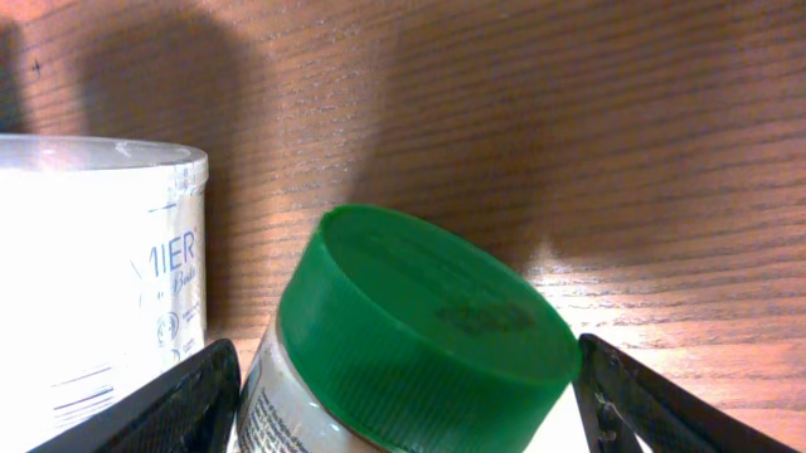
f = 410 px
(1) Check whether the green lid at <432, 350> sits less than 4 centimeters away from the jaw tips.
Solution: yes
